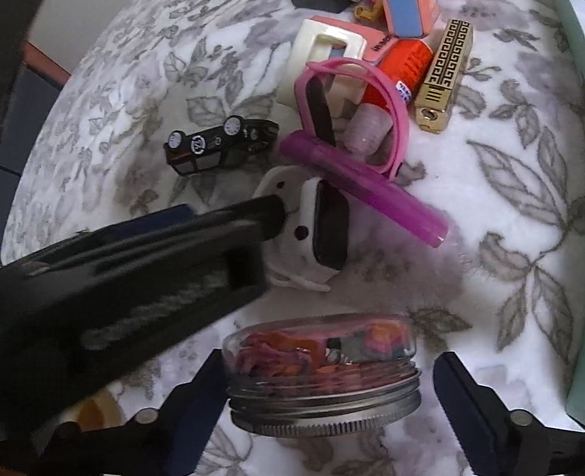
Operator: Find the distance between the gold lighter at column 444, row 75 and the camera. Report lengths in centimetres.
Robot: Approx. 12.7 centimetres
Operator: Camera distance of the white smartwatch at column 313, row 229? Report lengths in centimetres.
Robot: Approx. 12.0 centimetres
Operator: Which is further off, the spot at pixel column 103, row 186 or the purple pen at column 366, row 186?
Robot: The spot at pixel column 103, row 186
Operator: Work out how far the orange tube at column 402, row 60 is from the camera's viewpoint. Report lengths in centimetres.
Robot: Approx. 13.4 centimetres
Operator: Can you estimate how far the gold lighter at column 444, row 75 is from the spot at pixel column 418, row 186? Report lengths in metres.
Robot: Approx. 0.061 metres
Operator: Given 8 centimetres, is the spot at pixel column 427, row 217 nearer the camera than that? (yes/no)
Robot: No
